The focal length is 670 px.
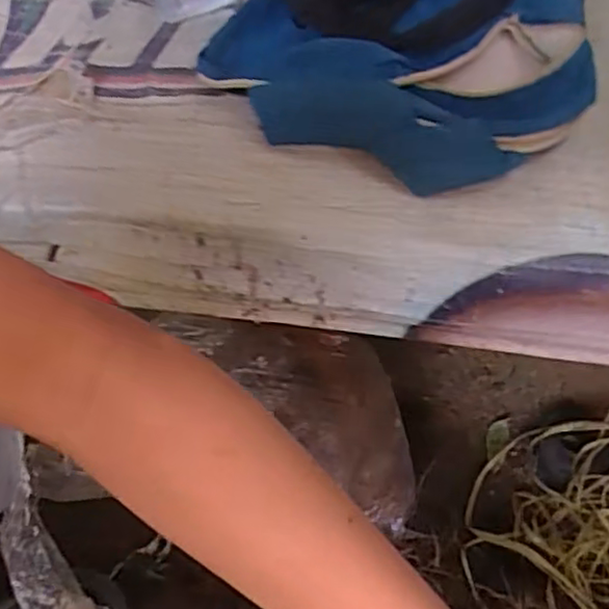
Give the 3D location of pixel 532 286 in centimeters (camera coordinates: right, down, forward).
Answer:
(16.9, -1.4, 49.1)

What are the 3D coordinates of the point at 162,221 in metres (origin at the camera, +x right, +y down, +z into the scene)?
(-0.111, -0.065, 0.518)

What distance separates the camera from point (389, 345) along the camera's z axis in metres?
0.88

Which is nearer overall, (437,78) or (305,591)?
(305,591)

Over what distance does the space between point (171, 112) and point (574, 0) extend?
428 mm

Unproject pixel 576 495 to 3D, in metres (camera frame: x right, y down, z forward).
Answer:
(0.282, 0.197, 0.696)

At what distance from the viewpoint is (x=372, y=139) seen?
55.6cm

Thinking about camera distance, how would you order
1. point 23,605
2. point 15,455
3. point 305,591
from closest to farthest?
point 305,591
point 15,455
point 23,605

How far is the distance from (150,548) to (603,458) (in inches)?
18.77

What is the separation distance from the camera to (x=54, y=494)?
1.984 ft

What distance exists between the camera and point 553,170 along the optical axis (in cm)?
53.8

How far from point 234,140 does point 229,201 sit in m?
0.08

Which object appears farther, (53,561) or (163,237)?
(53,561)

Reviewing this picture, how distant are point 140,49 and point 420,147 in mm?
345

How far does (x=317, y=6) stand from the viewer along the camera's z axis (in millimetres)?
683

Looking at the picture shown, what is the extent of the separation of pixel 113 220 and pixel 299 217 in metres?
0.15

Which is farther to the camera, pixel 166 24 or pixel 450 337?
pixel 166 24

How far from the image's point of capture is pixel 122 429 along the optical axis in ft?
0.90

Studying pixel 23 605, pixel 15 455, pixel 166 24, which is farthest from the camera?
pixel 166 24

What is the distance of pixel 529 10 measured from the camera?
65.1 cm

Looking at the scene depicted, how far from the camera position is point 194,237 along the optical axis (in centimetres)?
51.7

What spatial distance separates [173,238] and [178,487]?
10.94 inches

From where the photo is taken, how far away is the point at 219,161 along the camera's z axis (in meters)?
0.56
